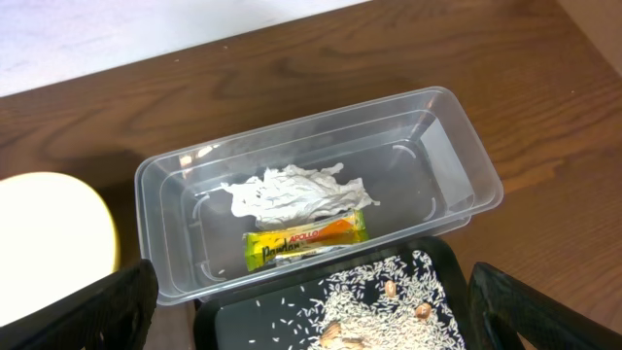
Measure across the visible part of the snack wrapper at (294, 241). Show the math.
Real size: about 13.5 cm
Edge pixels: (245, 253), (364, 226)
Size in pixels = sqrt((364 - 245)^2 + (253 - 226)^2) = 122 px
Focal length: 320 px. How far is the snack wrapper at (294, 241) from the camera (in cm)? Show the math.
Depth = focal length * real size / size in pixels = 320 * 13.5 / 122 = 35.4 cm
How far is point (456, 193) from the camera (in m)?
0.348
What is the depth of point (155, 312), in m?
0.340
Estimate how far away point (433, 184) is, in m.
0.386
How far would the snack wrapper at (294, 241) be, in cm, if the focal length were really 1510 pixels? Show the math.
Depth = focal length * real size / size in pixels = 1510 * 13.5 / 122 = 167.1 cm
